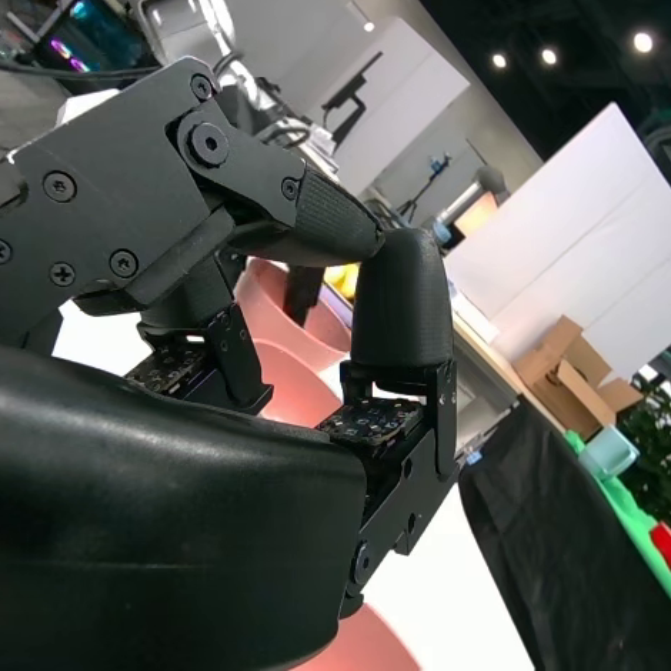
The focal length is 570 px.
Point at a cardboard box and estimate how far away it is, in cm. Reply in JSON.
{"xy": [566, 371], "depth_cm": 200.4}
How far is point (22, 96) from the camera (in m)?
2.296
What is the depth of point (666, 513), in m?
3.241
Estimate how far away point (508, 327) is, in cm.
218.5
